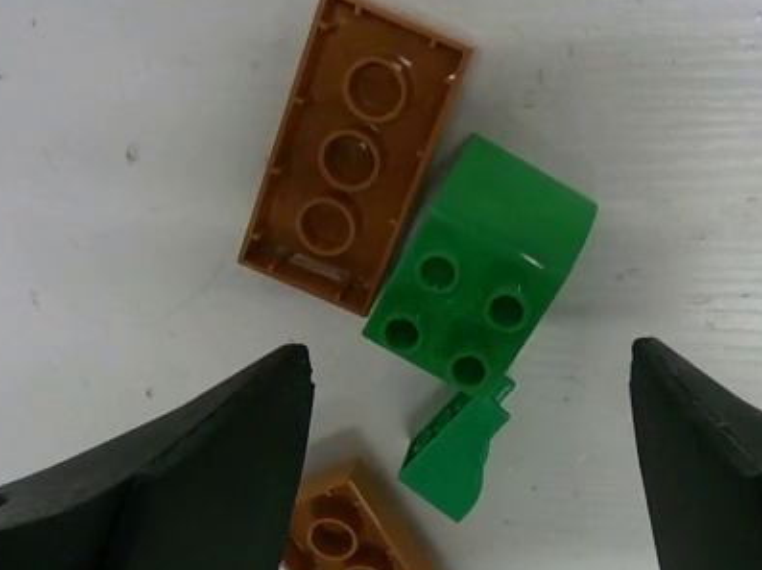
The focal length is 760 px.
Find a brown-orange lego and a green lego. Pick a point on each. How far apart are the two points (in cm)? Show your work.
Brown-orange lego: pixel (375, 85), depth ~ 15.6 cm
Green lego: pixel (478, 277), depth ~ 15.1 cm
Offset in the image plane ~ 4.5 cm
Depth offset = 15.6 - 15.1 = 0.5 cm
Total distance = sqrt(offset in the image plane**2 + depth offset**2) = sqrt(4.5**2 + 0.5**2) = 4.5 cm
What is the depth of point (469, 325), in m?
0.16
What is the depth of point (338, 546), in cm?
19.6
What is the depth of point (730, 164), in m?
0.16
